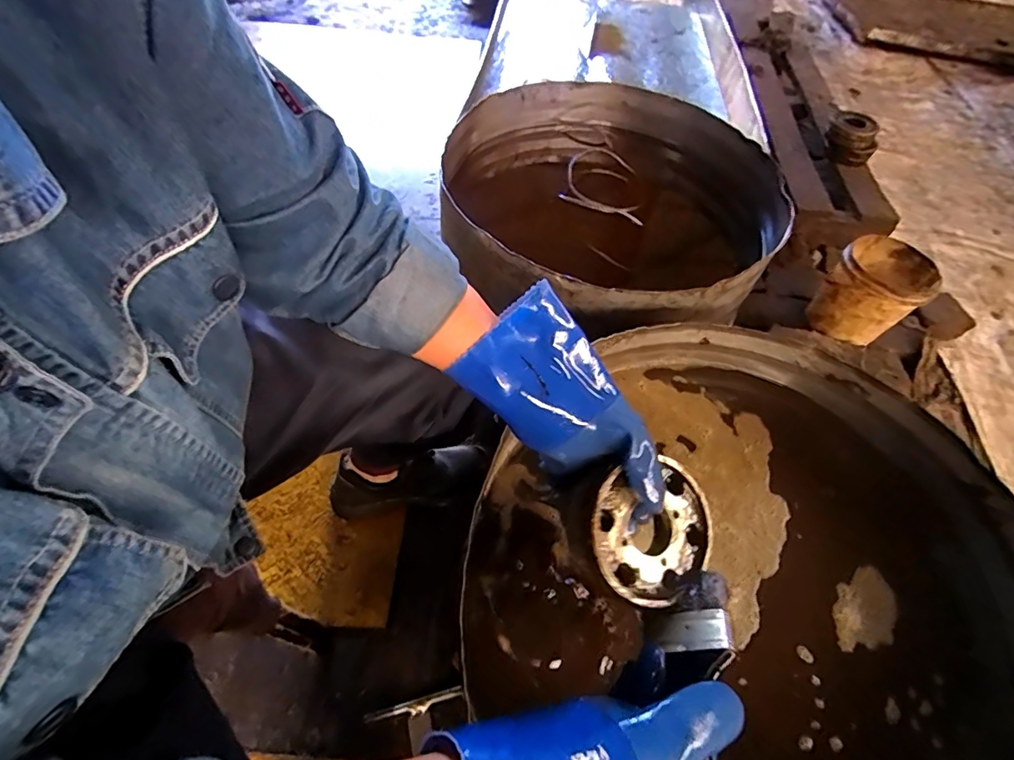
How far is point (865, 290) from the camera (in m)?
0.78
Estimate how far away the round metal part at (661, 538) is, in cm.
39.4
